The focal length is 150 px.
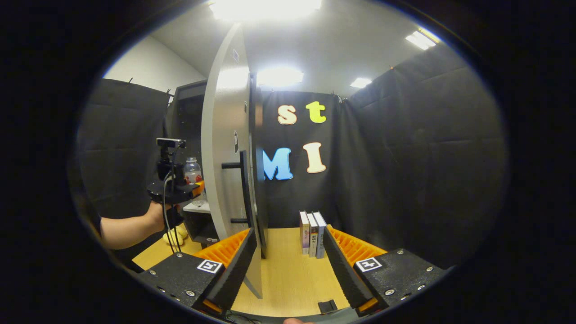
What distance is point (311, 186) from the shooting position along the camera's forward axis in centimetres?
109.1

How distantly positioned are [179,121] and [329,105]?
4.432ft

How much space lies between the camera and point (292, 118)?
1262 mm

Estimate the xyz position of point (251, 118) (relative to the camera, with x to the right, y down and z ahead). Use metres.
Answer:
(-0.133, -0.189, 0.474)

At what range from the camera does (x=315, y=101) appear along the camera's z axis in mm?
1359

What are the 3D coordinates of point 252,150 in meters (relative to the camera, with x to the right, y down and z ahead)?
(-0.125, -0.060, 0.485)

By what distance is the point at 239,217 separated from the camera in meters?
0.246

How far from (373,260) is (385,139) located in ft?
3.098

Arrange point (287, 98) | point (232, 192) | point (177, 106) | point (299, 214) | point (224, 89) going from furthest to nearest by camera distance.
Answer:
1. point (287, 98)
2. point (299, 214)
3. point (177, 106)
4. point (232, 192)
5. point (224, 89)

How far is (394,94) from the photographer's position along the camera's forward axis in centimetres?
62.8

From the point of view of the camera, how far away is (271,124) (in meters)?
1.206

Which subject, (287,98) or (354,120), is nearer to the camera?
(354,120)

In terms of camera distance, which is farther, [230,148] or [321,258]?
[321,258]

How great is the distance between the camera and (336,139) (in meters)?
1.224

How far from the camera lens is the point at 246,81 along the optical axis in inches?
15.01

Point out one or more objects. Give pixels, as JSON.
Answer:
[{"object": "wooden tabletop", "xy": [288, 274]}]

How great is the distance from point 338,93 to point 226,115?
1634mm

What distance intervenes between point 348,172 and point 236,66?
1.072 m
